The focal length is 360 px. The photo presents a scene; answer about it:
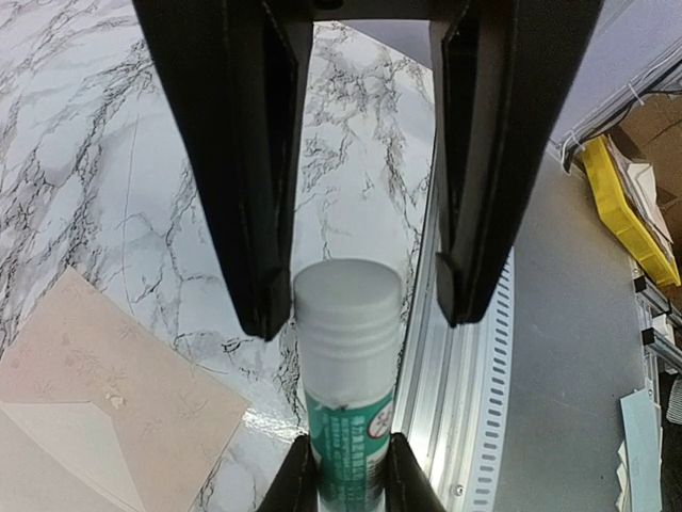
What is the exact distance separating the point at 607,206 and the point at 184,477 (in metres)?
0.708

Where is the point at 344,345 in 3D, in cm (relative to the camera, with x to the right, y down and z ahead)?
(0.0, 1.3, 5.7)

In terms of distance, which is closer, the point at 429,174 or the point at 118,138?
the point at 118,138

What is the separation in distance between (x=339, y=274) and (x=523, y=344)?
352 mm

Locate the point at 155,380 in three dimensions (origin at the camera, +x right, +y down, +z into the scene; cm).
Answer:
(-12.5, 7.6, 20.3)

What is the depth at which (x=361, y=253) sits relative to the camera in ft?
1.004

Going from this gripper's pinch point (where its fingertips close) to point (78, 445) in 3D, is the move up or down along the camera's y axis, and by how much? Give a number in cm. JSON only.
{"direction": "down", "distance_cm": 6.2}

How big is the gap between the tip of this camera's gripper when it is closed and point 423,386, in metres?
0.203

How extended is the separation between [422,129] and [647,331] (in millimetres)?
539

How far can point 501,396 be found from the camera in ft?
1.013

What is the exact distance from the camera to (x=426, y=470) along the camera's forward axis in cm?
25.1

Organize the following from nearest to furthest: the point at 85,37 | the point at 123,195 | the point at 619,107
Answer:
the point at 123,195
the point at 85,37
the point at 619,107

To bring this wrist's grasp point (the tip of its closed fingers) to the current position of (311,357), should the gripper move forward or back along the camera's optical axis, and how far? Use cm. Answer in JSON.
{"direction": "back", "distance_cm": 3.2}

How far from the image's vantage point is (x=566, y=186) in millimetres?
543

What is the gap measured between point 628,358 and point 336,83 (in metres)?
0.588

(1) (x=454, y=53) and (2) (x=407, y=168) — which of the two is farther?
(2) (x=407, y=168)

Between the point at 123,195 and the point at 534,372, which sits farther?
the point at 534,372

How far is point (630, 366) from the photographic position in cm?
43.5

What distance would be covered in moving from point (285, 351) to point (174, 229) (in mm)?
122

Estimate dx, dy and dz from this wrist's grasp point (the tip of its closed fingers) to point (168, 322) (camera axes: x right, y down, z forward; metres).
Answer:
(-0.122, -0.013, 0.129)

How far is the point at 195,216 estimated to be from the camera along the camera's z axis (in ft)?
0.850

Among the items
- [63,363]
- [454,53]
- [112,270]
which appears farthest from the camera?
[112,270]

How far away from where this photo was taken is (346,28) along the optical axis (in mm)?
462

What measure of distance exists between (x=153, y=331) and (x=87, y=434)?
8.5cm

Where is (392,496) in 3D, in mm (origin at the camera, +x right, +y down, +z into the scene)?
(11, 54, 72)

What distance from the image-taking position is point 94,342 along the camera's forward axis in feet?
0.635

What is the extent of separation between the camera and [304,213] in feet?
0.981
